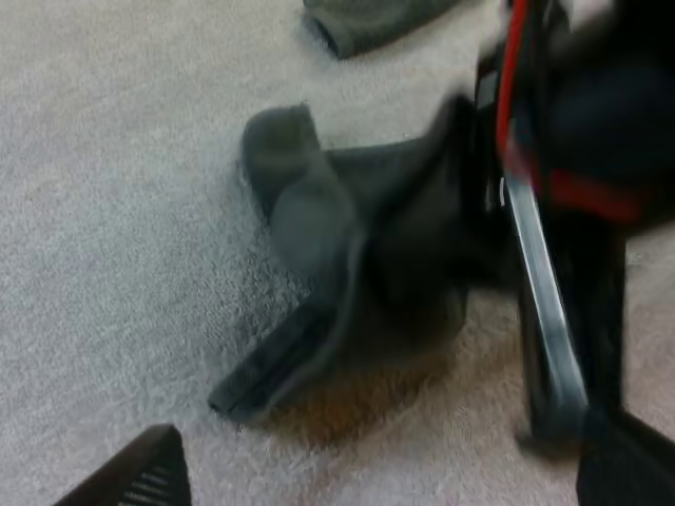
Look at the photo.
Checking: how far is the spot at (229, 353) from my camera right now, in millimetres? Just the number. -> 362
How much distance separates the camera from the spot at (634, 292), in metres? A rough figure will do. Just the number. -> 0.43
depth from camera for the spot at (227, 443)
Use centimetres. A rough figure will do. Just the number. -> 34
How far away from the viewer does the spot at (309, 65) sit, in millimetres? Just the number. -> 473
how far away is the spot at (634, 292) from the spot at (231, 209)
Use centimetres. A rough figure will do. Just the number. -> 27
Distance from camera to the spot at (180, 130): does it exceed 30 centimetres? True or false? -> True
